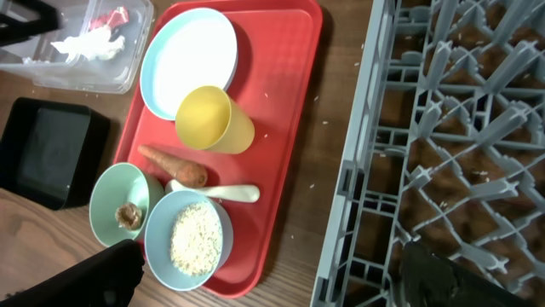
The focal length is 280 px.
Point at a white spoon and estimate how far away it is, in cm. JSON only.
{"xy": [239, 193], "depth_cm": 35.7}
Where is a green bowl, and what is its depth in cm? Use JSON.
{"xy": [123, 186], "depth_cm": 43.6}
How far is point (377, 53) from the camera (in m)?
0.246
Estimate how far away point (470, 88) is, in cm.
27.3
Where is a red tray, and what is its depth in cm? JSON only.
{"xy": [277, 25], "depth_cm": 39.5}
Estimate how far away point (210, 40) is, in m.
0.432
